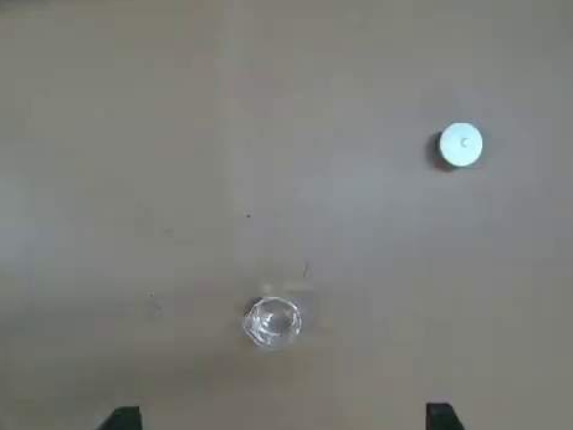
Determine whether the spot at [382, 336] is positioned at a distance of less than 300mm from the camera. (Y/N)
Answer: N
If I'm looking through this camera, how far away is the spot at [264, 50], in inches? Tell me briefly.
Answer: The spot at [264, 50] appears at a camera distance of 24.1in.
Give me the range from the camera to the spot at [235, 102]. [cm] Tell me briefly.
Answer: In camera coordinates, the spot at [235, 102] has a depth of 61.1cm.
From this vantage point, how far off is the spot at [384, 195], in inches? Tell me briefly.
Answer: The camera is separated from the spot at [384, 195] by 23.6in.
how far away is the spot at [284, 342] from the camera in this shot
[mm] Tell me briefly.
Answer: Along the camera's viewing axis, the spot at [284, 342] is 593mm out.
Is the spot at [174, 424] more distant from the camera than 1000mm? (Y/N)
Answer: N
